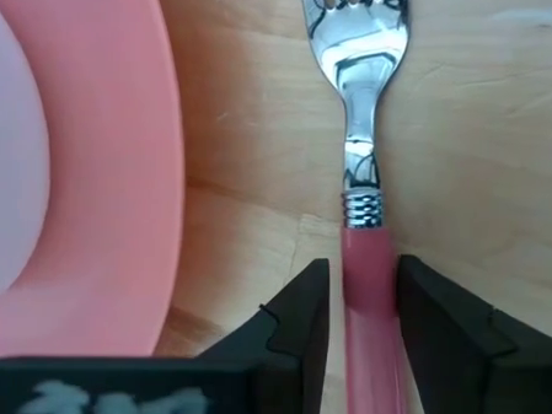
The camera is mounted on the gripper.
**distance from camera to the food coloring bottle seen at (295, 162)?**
I don't see any food coloring bottle in this image.

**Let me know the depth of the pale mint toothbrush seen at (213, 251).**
I can't spot any pale mint toothbrush.

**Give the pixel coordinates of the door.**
This image doesn't seem to have a door in it.

